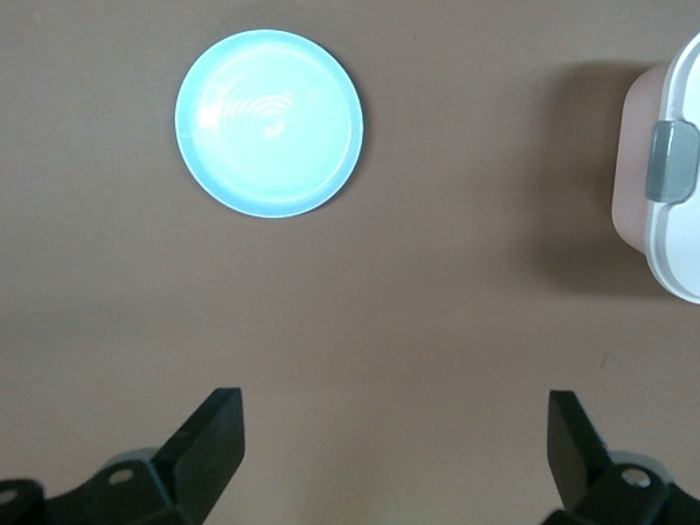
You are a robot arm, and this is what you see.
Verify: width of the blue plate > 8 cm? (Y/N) Y.
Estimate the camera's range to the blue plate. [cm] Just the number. 52.7
